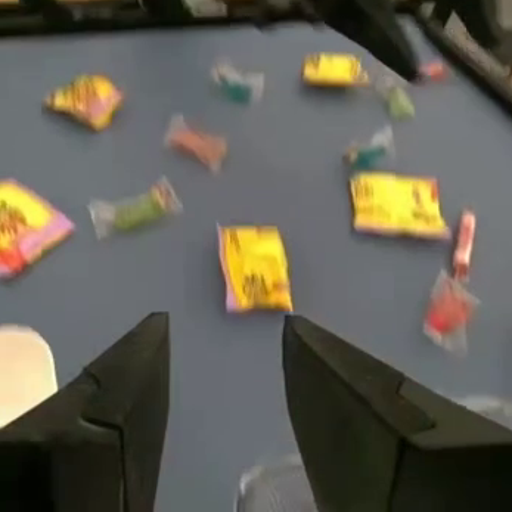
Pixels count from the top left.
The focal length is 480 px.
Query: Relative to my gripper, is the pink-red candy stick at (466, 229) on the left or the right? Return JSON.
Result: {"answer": "right"}
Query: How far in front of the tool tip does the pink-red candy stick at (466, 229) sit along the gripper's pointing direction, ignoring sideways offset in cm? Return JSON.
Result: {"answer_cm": 30.7}
